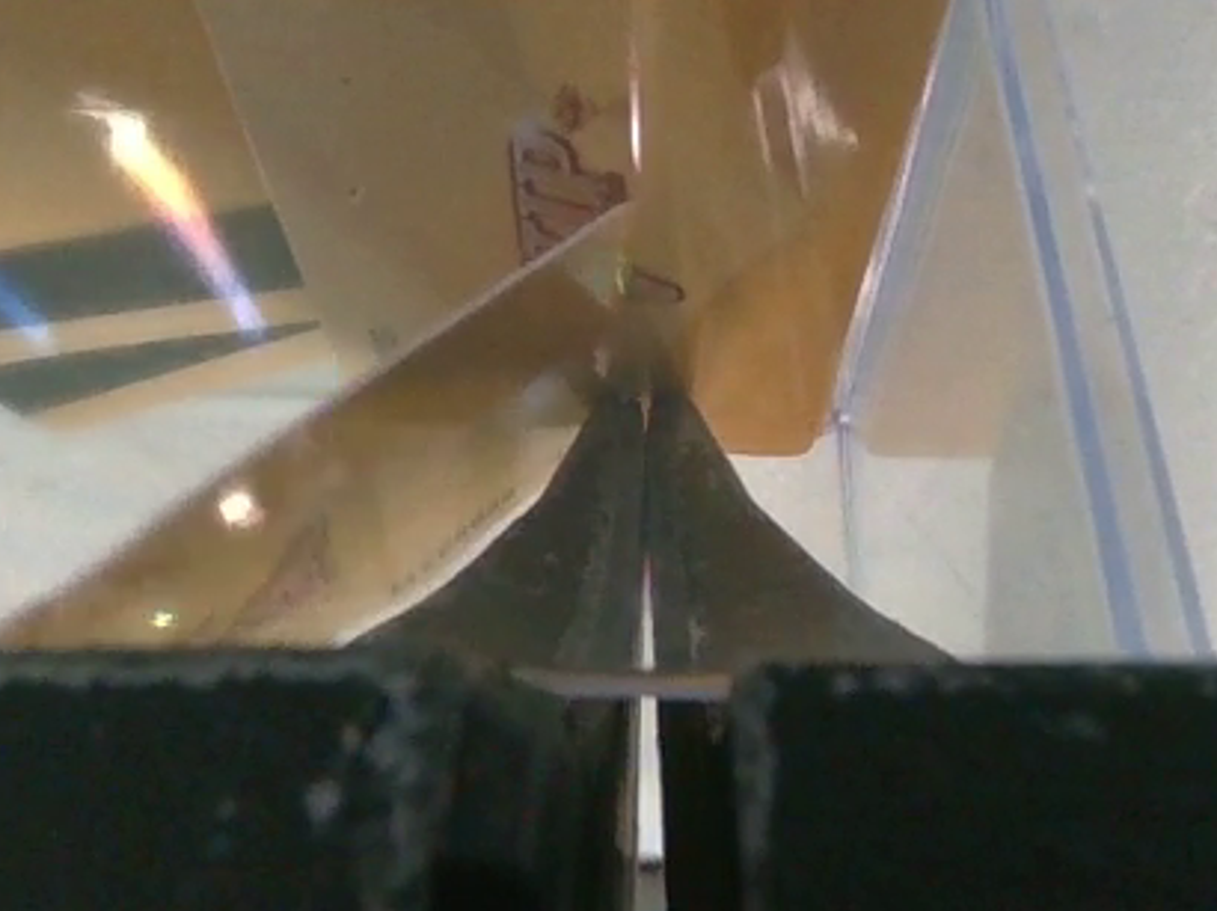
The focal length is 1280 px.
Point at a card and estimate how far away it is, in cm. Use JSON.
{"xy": [452, 40], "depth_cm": 10.2}
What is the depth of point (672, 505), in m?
0.107
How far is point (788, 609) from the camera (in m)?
0.085
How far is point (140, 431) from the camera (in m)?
0.162
